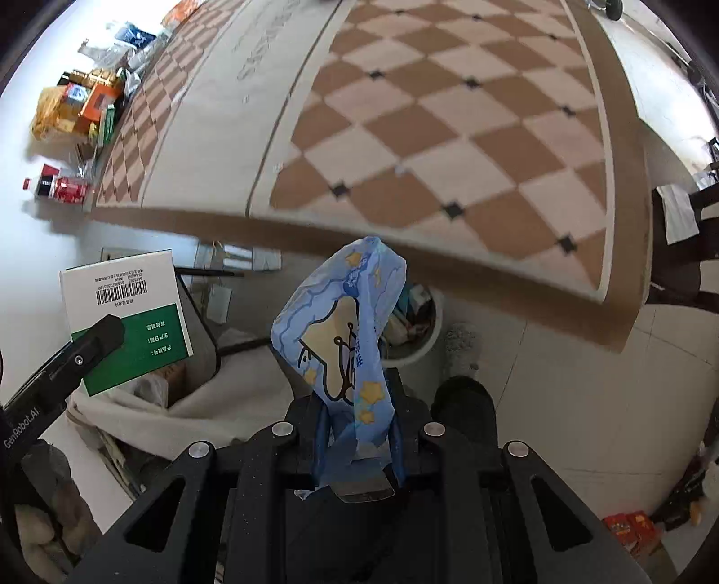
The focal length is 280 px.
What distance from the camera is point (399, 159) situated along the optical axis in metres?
0.18

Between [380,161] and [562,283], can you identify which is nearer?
[562,283]

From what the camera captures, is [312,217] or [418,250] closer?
[418,250]

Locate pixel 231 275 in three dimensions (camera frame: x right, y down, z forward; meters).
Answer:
(-0.498, -0.118, 1.018)

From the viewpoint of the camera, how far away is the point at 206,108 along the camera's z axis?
241mm

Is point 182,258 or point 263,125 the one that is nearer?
point 263,125

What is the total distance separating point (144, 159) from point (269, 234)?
1.018 ft

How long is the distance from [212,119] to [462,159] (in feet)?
0.91

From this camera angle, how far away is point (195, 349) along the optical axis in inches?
25.01

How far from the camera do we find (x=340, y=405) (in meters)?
0.08

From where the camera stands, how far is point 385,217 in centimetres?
18.2

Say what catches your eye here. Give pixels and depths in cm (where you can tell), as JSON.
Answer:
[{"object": "round white bin", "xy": [420, 324], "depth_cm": 71.9}, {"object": "dark shoe", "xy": [463, 404]}, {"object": "blue wrapper", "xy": [344, 324], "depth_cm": 8.5}, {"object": "medicine box", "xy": [126, 315]}]

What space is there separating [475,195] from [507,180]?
0.090 ft

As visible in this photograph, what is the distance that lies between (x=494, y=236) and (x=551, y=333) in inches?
31.54

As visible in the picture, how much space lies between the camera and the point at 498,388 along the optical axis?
799 millimetres

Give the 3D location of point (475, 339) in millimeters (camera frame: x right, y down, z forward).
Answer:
(376, 110, 818)

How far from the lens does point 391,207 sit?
181 millimetres

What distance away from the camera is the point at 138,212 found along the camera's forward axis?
0.29 m
